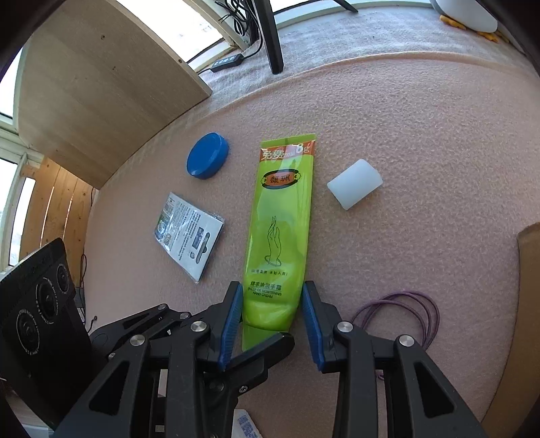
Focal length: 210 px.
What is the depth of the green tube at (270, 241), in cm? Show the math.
Actual size ~ 3.9 cm
Edges: (247, 239), (308, 246)
Apparent size = sqrt((308 - 247)**2 + (246 - 239)**2) = 61 px
Depth = focal length * actual size / apparent size = 210 * 3.9 / 61 = 13.4 cm
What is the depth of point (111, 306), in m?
0.29
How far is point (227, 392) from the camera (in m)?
0.07
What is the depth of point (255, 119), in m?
0.18
